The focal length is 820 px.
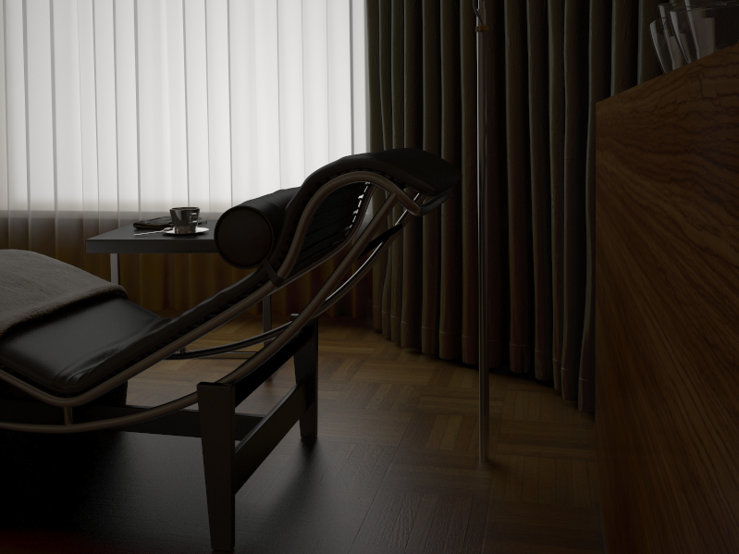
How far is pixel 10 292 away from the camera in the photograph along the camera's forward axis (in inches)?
80.0

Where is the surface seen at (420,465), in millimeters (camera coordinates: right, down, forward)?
(127, 469, 2134)

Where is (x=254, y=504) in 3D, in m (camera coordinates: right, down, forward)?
(-0.26, 0.51, 1.93)

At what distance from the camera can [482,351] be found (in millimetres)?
2104

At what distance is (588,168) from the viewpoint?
2322 millimetres

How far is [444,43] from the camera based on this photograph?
2.79 metres

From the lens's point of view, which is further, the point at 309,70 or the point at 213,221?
the point at 309,70

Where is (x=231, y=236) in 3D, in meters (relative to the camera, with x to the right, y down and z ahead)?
(-0.28, -0.08, 1.64)

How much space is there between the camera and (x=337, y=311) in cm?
353

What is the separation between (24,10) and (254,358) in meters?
2.72

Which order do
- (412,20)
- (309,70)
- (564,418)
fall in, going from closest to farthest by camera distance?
(564,418) → (412,20) → (309,70)

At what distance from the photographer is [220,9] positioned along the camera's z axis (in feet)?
11.3

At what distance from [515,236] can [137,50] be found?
75.2 inches

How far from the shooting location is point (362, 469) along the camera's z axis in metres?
2.12

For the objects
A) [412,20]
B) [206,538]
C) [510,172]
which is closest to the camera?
[206,538]

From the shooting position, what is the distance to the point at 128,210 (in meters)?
3.68

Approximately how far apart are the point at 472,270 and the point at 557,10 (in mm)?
926

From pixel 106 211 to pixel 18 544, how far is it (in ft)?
7.10

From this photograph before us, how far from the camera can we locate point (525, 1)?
2570 mm

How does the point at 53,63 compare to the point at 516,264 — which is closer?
the point at 516,264

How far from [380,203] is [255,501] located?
1624mm

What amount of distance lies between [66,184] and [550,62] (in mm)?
2324

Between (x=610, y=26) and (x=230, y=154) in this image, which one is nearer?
(x=610, y=26)
